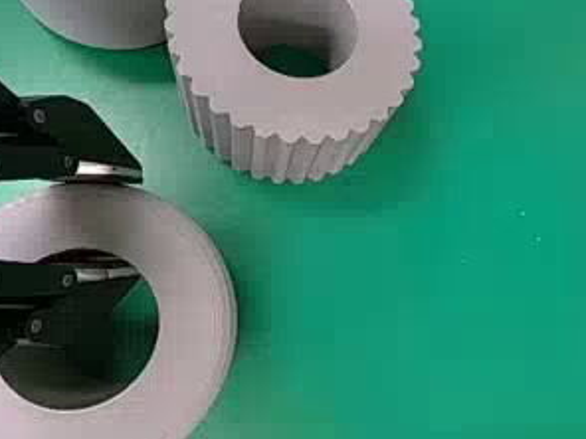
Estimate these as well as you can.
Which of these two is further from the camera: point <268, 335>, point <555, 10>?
Point <555, 10>
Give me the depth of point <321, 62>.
22.6 cm
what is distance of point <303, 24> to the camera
20.7 cm
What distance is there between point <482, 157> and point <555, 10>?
11.2 cm
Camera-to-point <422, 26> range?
23.6 cm
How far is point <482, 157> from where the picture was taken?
22.2 cm
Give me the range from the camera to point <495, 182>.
21.9 cm
